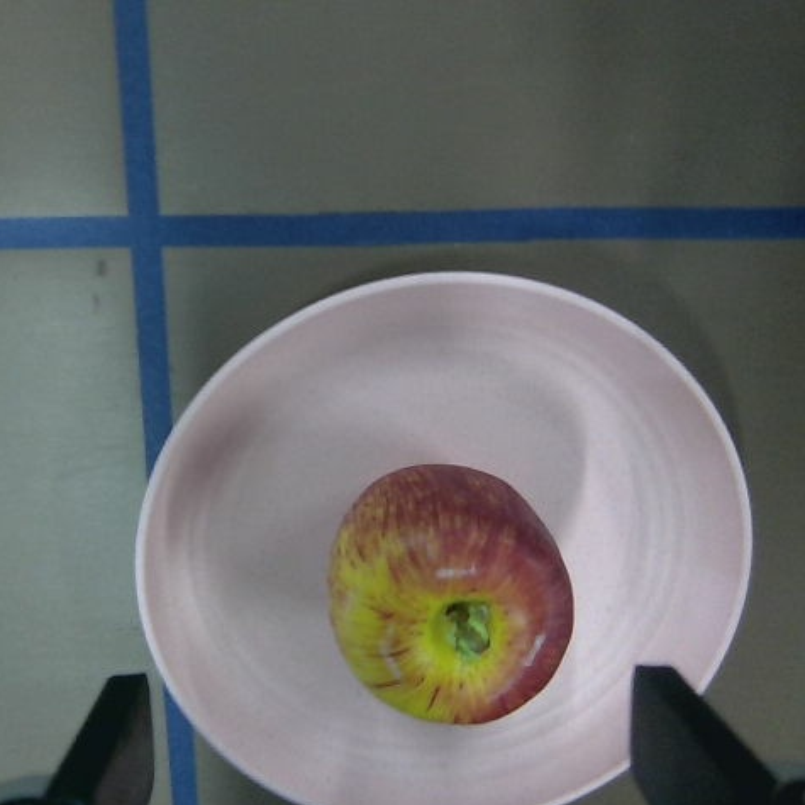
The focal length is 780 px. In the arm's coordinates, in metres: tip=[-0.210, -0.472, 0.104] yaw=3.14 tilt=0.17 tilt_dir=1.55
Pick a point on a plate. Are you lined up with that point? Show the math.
Plate: pixel (509, 377)
Spot straight below the gripper: (369, 569)
Error right in the image ≈ 0.048 m
Error up in the image ≈ 0.039 m
Image right, in the arm's axes = (cos(yaw), sin(yaw)) = (cos(3.14), sin(3.14)) = (-1.000, 0.002)
Image up, in the arm's axes = (-sin(yaw), cos(yaw)) = (-0.002, -1.000)
Move = error right * image right + error up * image up = 0.048 * (-1.000, 0.002) + 0.039 * (-0.002, -1.000) = (-0.048, -0.039) m
Goal = tip + move = (-0.210, -0.472) + (-0.048, -0.039) = (-0.258, -0.511) m
Length of the move = sqrt((-0.048)^2 + (-0.039)^2) = 0.062 m
Lined up (within 0.02 m)? 0.062 >= 0.02, so no
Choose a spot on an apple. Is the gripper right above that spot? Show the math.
Apple: pixel (451, 600)
Spot straight below the gripper: (369, 569)
Error right in the image ≈ 0.021 m
Error up in the image ≈ -0.007 m
Image right, in the arm's axes = (cos(yaw), sin(yaw)) = (cos(3.14), sin(3.14)) = (-1.000, 0.002)
Image up, in the arm's axes = (-sin(yaw), cos(yaw)) = (-0.002, -1.000)
Move = error right * image right + error up * image up = 0.021 * (-1.000, 0.002) + (-0.007) * (-0.002, -1.000) = (-0.021, 0.007) m
Goal = tip + move = (-0.210, -0.472) + (-0.021, 0.007) = (-0.231, -0.465) m
Length of the move = sqrt((-0.021)^2 + 0.007^2) = 0.022 m
Lined up (within 0.02 m)? 0.022 >= 0.02, so no
